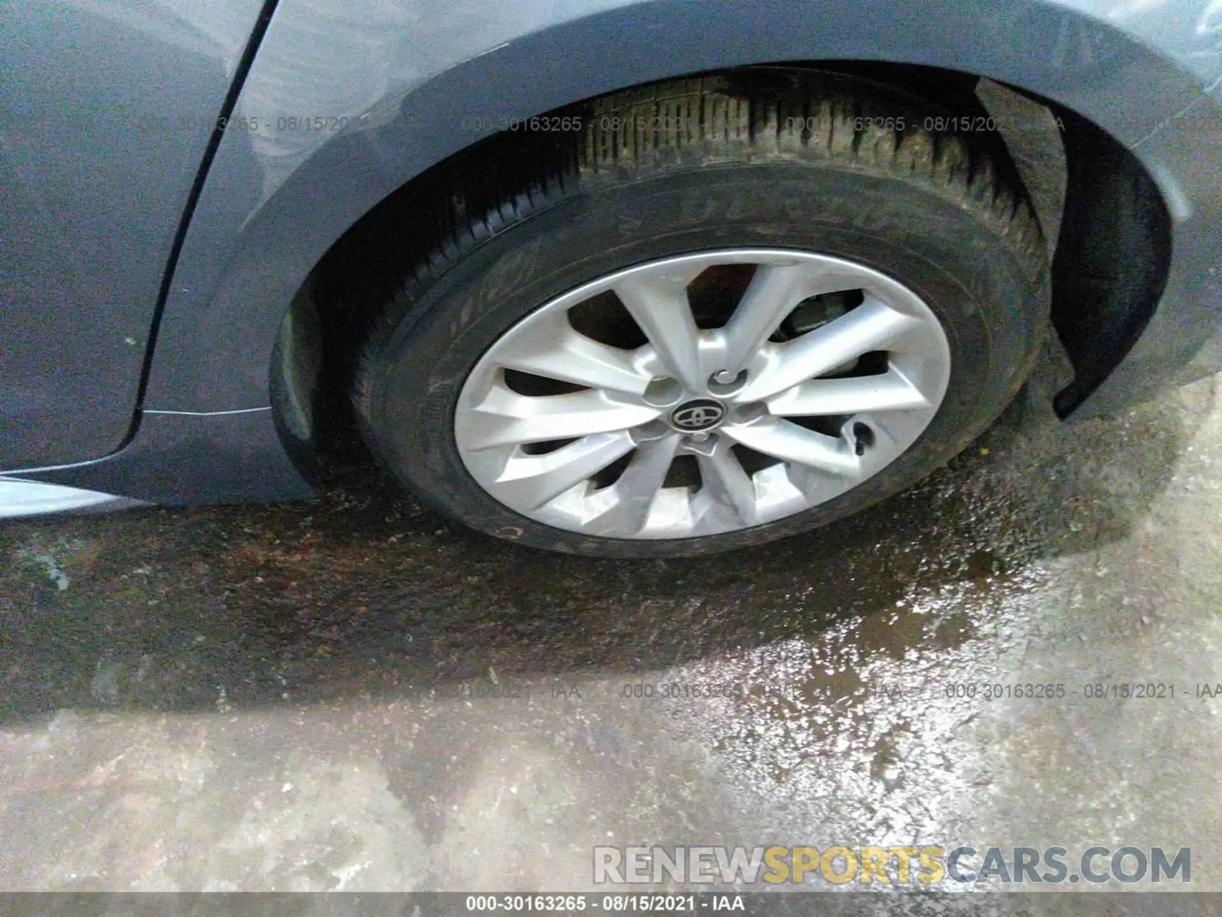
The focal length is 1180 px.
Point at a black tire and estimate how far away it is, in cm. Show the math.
Location: (692, 207)
Edges: (369, 329), (1029, 207)
Size in the image = sqrt((1029 - 369)**2 + (329 - 207)**2) = 671 px
Actual size ~ 52.4 cm
Distance = focal length * actual size / size in the image = 1180 * 52.4 / 671 = 92.1 cm
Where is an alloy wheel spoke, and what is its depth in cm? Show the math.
Location: (547, 417)
Edges: (461, 425), (659, 410)
Size in the image = sqrt((659 - 461)**2 + (425 - 410)**2) = 199 px
Actual size ~ 18.0 cm
Distance = focal length * actual size / size in the image = 1180 * 18.0 / 199 = 106.7 cm
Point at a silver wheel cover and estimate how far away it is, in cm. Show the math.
Location: (704, 398)
Edges: (458, 446), (949, 355)
Size in the image = sqrt((949 - 458)**2 + (446 - 355)**2) = 499 px
Actual size ~ 45.6 cm
Distance = focal length * actual size / size in the image = 1180 * 45.6 / 499 = 107.8 cm
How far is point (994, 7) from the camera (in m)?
0.81
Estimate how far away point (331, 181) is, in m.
0.84
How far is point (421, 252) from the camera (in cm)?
92.6
